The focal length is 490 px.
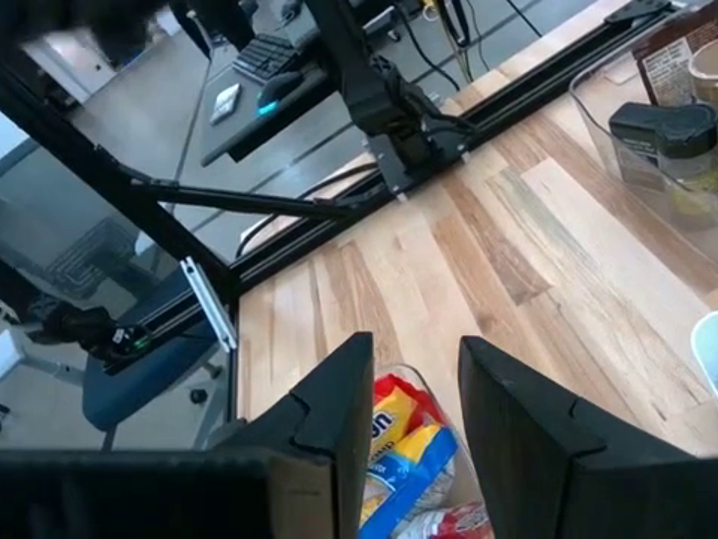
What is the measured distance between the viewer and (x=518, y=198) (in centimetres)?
58.7

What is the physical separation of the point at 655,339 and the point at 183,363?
1.224 metres

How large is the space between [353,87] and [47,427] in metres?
2.669

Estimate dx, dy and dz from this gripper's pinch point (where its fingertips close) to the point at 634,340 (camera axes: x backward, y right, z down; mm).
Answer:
(-293, 220, 41)

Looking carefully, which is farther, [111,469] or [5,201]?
[5,201]

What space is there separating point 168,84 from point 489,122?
4.560 m

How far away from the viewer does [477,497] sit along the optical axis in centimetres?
39.0

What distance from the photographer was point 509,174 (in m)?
0.626

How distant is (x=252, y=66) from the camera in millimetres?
1337

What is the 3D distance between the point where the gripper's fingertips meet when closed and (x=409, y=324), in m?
0.450

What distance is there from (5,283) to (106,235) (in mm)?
1015

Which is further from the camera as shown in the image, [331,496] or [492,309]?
[492,309]

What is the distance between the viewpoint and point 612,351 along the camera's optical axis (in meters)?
0.406

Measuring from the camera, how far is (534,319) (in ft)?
1.537

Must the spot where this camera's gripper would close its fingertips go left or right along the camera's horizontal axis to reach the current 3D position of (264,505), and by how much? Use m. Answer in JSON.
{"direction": "left", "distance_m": 0.021}

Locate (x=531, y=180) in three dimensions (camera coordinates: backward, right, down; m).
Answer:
(-0.593, 0.213, -0.110)

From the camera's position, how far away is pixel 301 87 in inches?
42.86

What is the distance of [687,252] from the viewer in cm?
42.5

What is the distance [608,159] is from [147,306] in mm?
1531

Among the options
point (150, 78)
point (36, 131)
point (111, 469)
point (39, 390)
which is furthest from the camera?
point (150, 78)

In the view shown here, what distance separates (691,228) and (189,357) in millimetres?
1227

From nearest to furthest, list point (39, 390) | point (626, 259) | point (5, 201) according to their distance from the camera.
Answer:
point (626, 259), point (5, 201), point (39, 390)

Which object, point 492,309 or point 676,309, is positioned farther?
point 492,309

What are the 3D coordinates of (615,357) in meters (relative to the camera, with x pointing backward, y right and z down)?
(-0.402, 0.217, 0.074)

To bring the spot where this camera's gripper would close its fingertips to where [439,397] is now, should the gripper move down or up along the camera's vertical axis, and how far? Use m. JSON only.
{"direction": "down", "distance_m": 0.106}

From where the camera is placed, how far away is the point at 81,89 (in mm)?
4778

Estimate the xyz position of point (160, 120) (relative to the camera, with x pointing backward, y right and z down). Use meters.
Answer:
(-4.221, -1.702, -1.280)
